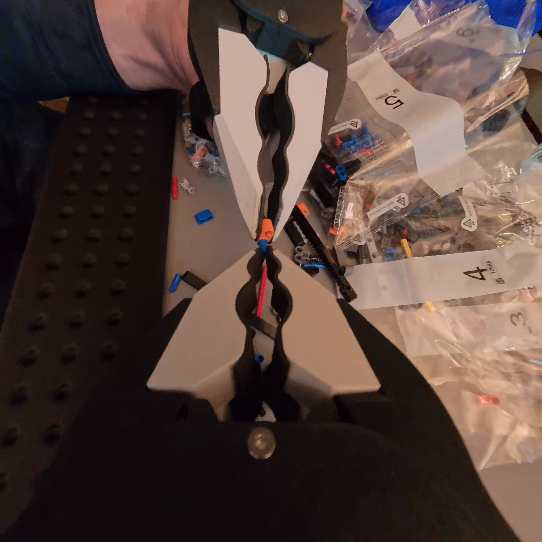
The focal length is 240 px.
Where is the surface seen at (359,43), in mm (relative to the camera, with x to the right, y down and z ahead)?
(125, -326, 357)

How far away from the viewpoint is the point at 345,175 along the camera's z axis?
22.5 centimetres

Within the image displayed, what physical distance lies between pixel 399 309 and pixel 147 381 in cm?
21.5

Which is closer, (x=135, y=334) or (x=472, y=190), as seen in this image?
(x=135, y=334)

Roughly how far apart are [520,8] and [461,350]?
440 millimetres

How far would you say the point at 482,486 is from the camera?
4.8cm

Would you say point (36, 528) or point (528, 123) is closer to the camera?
point (36, 528)

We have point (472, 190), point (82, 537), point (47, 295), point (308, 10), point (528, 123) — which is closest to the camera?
point (82, 537)

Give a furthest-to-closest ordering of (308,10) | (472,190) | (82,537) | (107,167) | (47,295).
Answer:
(472,190)
(107,167)
(47,295)
(308,10)
(82,537)

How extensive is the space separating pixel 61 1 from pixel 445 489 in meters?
0.333

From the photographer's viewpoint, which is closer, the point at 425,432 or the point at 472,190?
the point at 425,432

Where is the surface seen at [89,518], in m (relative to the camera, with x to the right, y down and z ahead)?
(-0.030, 0.041, 0.038)

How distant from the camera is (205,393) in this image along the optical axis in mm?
63

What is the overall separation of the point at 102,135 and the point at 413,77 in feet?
1.008

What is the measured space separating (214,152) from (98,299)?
0.175 meters

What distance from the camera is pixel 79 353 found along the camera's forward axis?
0.151 m

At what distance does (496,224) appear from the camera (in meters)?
0.228

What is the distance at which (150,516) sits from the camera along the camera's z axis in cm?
3.9

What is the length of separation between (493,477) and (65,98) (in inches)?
20.61

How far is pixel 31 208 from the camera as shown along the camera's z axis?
320mm

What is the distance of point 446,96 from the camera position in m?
0.230

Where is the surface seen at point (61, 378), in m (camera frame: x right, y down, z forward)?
(-0.130, 0.067, 0.145)

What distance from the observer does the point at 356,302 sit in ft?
0.706
